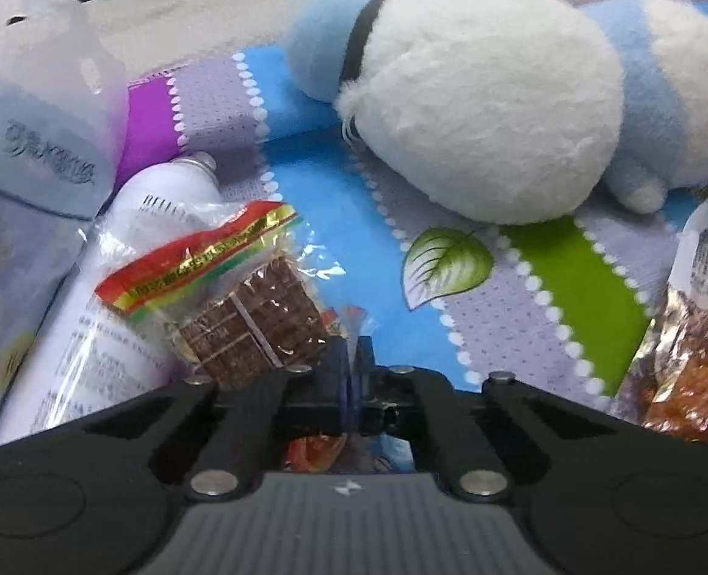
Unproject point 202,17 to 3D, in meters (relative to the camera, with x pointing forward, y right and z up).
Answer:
(0.286, -0.115, 0.201)

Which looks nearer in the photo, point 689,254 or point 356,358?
point 356,358

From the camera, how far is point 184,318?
14.8cm

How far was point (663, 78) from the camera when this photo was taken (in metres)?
0.165

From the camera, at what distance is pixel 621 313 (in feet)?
0.600

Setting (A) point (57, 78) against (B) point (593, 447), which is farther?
(A) point (57, 78)

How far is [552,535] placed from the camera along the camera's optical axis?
0.160 feet

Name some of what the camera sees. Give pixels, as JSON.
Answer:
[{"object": "red-topped snack packet", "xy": [229, 291]}, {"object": "white bottle", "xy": [132, 248]}]

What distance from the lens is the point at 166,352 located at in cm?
15.6

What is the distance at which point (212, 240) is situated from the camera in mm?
154

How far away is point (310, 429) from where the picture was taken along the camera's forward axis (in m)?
0.098

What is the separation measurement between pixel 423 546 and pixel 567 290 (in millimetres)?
169

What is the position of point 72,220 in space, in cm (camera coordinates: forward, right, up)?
(14.5, -10.4, 2.2)

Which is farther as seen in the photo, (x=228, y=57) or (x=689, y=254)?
(x=228, y=57)

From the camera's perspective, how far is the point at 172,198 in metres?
0.186

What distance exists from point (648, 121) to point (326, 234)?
6.69 inches

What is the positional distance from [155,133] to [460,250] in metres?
0.164

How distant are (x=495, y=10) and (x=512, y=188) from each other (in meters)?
0.080
